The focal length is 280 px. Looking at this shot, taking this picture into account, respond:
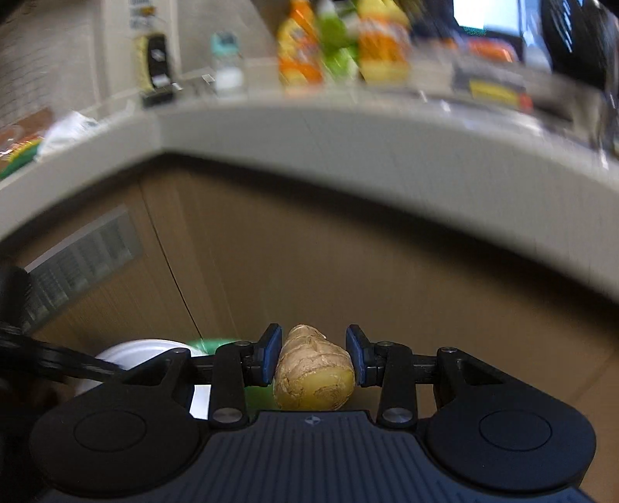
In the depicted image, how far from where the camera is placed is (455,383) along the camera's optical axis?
0.213ft

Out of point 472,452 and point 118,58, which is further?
point 118,58

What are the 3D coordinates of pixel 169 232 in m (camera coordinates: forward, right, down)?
(0.387, -0.211, -0.042)

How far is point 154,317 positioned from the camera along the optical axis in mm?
414

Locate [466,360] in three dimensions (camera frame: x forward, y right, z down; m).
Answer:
(0.076, 0.047, 0.031)

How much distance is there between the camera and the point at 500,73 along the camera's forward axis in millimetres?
443

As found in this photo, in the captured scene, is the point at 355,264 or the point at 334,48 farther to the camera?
the point at 334,48

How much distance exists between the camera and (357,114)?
0.149m

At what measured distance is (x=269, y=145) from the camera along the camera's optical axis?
0.695ft

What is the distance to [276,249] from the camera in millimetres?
297

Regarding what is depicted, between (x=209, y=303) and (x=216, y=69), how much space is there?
0.435 m

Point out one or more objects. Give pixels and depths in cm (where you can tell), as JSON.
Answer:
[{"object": "counter", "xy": [347, 142], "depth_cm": 16.7}, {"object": "green bin", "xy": [211, 343]}, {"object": "white cup", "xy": [143, 348]}]

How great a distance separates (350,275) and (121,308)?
1.129 feet

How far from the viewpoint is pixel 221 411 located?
5.7cm

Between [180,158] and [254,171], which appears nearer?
[254,171]

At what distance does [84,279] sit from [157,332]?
0.171 metres

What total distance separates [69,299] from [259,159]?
317 millimetres

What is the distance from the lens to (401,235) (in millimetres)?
192
